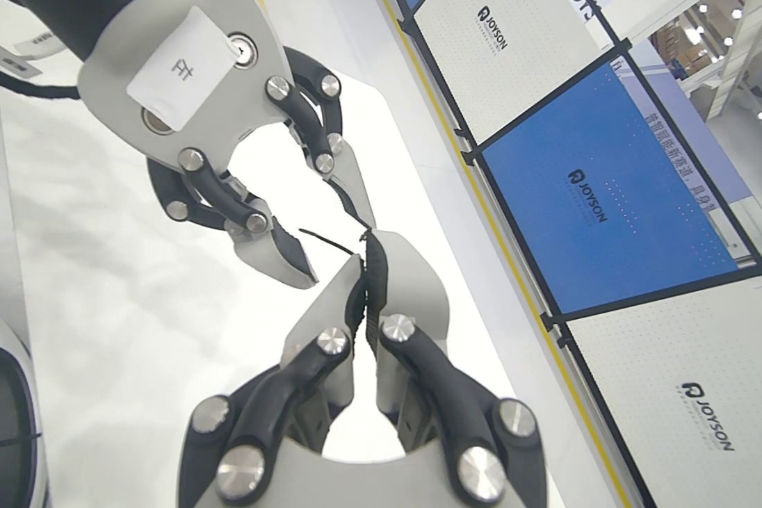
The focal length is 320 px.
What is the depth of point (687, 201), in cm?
167.2
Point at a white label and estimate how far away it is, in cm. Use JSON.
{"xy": [191, 62], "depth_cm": 12.5}
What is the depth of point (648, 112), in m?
1.753
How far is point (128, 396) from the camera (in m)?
0.229
